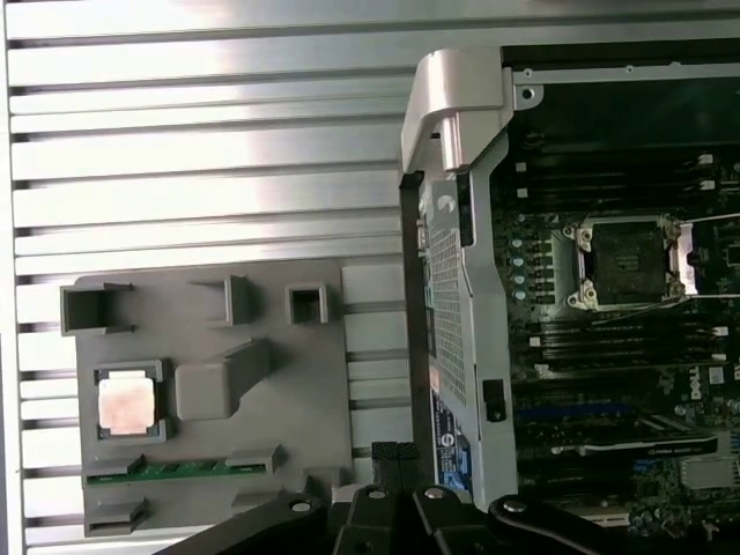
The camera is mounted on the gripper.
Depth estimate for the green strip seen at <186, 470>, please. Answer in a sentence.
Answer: The green strip seen at <186, 470> is at a depth of 353 mm.
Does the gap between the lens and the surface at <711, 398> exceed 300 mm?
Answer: Yep
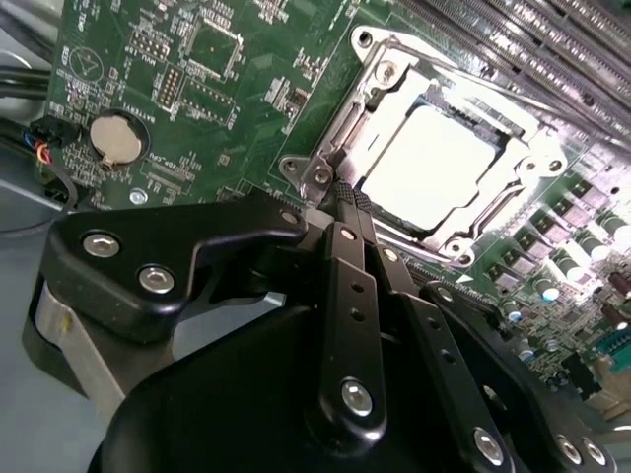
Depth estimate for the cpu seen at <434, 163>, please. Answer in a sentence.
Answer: The cpu seen at <434, 163> is at a depth of 153 mm.
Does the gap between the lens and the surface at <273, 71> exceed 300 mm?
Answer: Nope
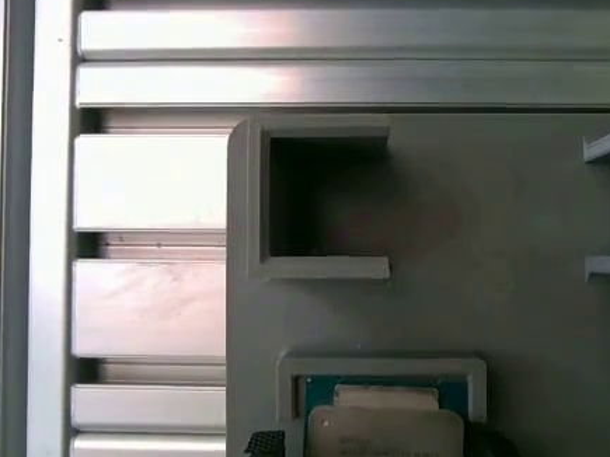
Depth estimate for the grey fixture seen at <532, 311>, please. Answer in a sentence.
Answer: The grey fixture seen at <532, 311> is at a depth of 161 mm.
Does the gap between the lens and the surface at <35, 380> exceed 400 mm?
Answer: Nope
